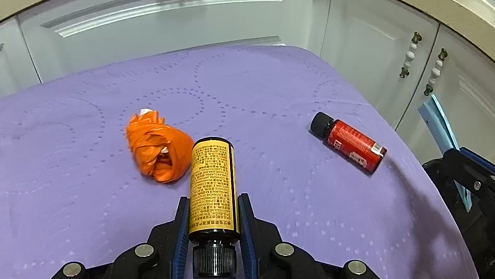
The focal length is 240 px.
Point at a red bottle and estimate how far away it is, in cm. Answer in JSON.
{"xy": [352, 141], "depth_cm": 17.4}
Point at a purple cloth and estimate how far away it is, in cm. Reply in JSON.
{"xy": [14, 180], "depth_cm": 17.5}
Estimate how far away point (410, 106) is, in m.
0.436
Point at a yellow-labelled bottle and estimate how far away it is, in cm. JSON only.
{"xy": [212, 186], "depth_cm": 11.0}
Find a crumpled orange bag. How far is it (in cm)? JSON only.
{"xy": [158, 149], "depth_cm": 15.8}
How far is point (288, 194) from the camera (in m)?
0.164
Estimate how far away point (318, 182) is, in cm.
17.0
